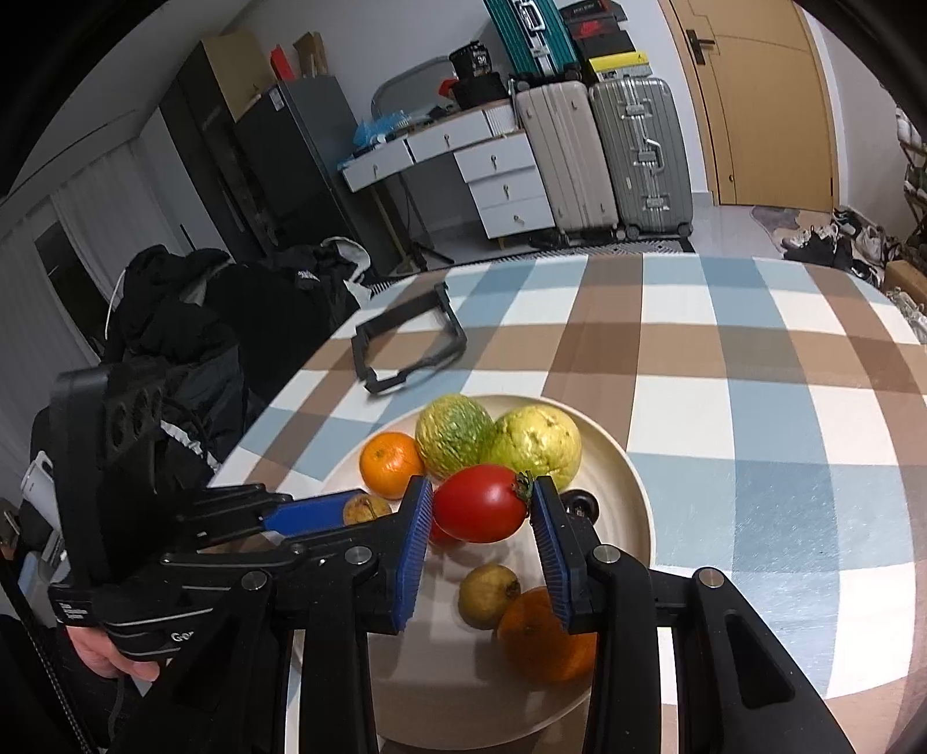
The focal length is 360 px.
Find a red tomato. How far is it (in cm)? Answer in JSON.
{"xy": [478, 506], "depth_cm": 11.5}
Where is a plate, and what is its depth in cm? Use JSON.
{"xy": [445, 687], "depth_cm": 12.3}
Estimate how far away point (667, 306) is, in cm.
26.6
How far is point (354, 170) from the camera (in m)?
1.47
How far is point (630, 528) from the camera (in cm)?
14.1
